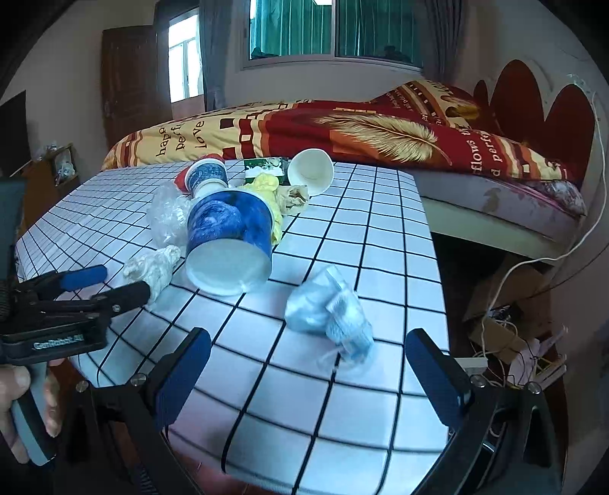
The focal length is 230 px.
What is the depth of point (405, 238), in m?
0.256
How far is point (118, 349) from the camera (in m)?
0.144
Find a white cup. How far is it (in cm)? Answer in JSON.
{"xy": [311, 167], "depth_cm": 32.3}
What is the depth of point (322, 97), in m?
1.580
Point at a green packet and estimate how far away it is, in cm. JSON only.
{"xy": [276, 167], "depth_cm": 29.3}
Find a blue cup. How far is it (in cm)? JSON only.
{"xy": [229, 225], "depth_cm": 15.5}
